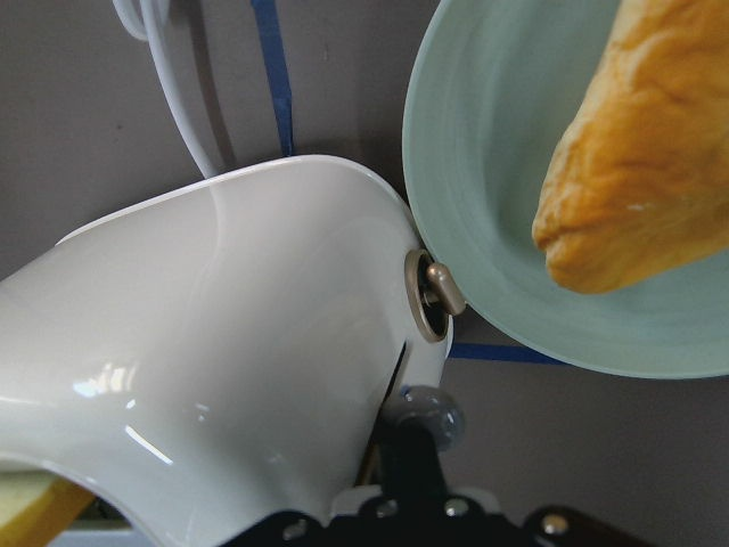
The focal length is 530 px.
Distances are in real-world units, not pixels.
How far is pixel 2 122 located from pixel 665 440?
0.40m

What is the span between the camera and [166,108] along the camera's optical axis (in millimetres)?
256

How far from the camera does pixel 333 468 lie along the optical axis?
143mm

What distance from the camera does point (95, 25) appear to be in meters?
0.24

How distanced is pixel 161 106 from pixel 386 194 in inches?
4.86

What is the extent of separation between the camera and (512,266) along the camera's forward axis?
9.56 inches

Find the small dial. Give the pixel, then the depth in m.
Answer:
[435,288], 0.212 m

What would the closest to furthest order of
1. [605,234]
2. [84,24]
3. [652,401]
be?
1. [605,234]
2. [84,24]
3. [652,401]

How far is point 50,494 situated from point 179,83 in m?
0.18

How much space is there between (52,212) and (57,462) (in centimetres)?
23.0

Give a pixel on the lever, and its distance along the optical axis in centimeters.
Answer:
(429, 418), 16.1 centimeters

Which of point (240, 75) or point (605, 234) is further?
point (240, 75)

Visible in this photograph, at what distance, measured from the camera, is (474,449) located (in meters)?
0.32

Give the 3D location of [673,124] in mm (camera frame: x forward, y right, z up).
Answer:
(159, 92, 44)

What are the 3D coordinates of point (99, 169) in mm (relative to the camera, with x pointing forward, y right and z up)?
(286, -148, 55)

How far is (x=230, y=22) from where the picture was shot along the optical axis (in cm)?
22.7

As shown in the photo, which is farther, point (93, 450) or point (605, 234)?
point (605, 234)

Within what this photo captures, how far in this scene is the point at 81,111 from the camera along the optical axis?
0.887ft

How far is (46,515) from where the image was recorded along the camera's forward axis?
14.3 cm
